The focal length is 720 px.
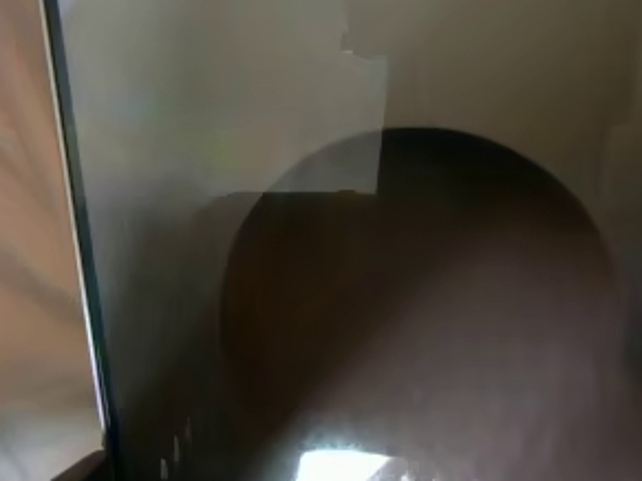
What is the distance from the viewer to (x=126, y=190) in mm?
83

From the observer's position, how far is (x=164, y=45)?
0.257 feet

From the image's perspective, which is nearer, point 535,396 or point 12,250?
point 535,396

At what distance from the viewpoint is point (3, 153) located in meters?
0.199

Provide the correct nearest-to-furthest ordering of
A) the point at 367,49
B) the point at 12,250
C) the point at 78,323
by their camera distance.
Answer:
1. the point at 367,49
2. the point at 12,250
3. the point at 78,323

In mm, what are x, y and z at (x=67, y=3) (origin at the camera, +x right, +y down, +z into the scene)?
(-26, -24, 79)

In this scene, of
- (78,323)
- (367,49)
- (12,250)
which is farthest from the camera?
(78,323)

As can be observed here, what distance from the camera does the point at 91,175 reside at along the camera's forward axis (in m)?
0.084

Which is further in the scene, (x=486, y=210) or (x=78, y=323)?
(x=78, y=323)

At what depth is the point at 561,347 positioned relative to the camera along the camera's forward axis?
0.260 ft

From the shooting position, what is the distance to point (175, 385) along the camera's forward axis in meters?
0.089

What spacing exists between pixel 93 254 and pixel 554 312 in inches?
2.07

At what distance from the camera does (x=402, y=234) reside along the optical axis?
79mm

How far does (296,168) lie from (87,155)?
2.3 cm

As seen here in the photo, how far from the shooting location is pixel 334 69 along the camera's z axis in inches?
2.98

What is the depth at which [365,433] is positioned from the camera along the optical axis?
0.086m

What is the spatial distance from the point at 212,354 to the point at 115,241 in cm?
1.7

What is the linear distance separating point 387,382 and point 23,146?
146mm

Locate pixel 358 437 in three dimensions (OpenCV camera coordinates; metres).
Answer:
(0.005, 0.024, 0.086)

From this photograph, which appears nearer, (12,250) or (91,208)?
(91,208)

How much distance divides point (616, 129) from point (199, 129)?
4.4 centimetres

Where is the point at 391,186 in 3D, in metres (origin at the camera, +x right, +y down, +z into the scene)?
(0.008, -0.006, 0.078)

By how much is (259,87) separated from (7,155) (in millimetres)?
142
